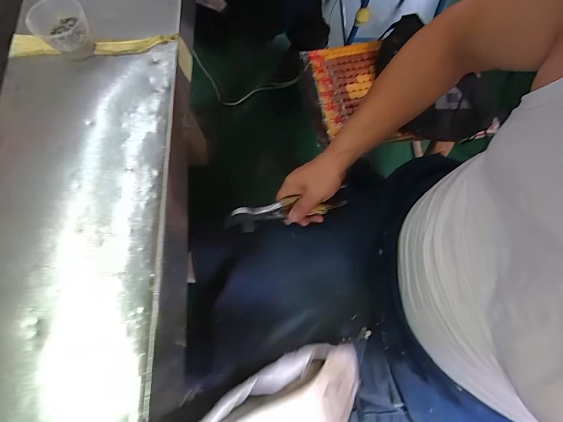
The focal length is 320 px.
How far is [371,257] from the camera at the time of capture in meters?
0.501

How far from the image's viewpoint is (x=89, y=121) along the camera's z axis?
0.405m

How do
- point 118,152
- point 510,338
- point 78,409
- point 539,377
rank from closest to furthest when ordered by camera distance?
point 539,377 < point 510,338 < point 78,409 < point 118,152

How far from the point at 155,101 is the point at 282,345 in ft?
1.323

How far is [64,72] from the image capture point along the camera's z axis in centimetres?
42.6

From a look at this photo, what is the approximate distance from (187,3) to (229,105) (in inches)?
15.02

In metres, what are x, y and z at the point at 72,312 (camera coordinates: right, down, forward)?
(-0.228, 0.111, 0.354)

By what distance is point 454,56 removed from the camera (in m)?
0.387

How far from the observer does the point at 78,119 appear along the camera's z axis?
0.406m

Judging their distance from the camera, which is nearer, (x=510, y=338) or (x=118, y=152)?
(x=510, y=338)

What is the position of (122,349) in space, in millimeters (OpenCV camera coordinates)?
(-170, 149, 347)

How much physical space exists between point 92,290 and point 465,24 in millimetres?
518

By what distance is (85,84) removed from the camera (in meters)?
0.421

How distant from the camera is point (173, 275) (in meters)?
0.377

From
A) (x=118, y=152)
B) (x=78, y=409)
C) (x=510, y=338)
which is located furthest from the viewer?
(x=118, y=152)

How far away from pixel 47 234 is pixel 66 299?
79mm

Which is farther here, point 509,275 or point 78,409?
point 78,409

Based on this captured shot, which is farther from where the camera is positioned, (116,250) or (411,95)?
(411,95)

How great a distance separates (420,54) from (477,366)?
0.371 meters

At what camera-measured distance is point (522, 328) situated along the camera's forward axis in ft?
0.848

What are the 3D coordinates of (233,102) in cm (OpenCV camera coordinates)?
(-16.4, -36.6, 109.5)

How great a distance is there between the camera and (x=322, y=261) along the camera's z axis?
527mm

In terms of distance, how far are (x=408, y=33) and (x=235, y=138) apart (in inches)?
24.80
